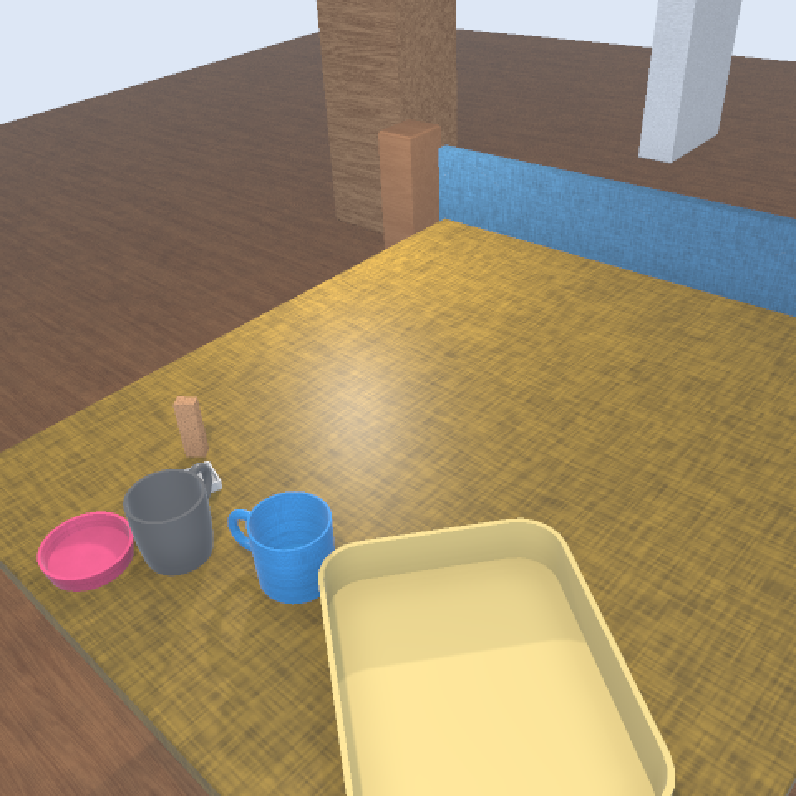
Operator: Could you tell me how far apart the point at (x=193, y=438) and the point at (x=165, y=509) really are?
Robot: 12 cm.
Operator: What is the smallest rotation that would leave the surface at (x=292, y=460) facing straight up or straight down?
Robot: 0°.
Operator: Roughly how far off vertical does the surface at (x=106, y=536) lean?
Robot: 89°.
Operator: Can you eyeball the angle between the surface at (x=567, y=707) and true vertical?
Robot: 90°.
